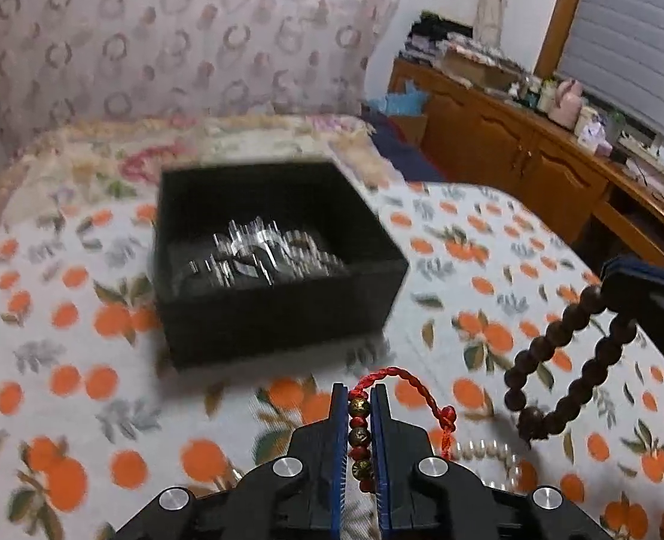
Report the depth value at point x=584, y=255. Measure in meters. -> roughly 1.262 meters
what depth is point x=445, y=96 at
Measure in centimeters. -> roughly 171.6 centimeters
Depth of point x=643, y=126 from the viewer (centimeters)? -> roughly 115.6 centimeters
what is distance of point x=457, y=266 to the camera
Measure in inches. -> roughly 11.7 inches
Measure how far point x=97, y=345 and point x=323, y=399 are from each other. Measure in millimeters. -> roughly 137 millimeters
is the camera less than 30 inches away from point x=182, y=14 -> no
